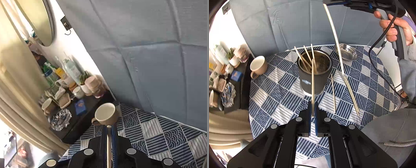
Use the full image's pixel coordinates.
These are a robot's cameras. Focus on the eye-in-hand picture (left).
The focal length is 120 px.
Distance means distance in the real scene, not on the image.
* **the point at (x=159, y=143)–the point at (x=117, y=41) distance:** 37.3 cm
* **3D dist the point at (x=99, y=62) to the point at (x=138, y=128):** 31.8 cm
* **nearer the camera, the point at (x=159, y=143) or the point at (x=138, y=128):** the point at (x=159, y=143)
* **3D dist the point at (x=112, y=97) to the point at (x=135, y=130):** 24.2 cm
* **the point at (x=99, y=62) distance from viewpoint:** 49.8 cm
* **the point at (x=117, y=41) distance from lens:** 33.9 cm
* **the point at (x=135, y=130) z-depth:** 44.8 cm
